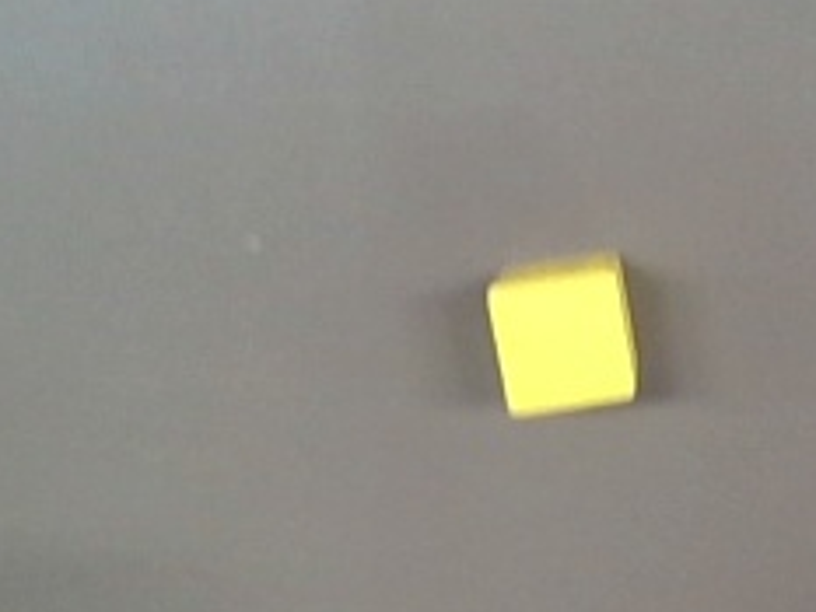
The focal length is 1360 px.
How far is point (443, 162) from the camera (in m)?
0.548
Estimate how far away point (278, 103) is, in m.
0.546
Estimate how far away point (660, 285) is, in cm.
55.6
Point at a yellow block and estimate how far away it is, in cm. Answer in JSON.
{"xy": [555, 309], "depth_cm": 51.2}
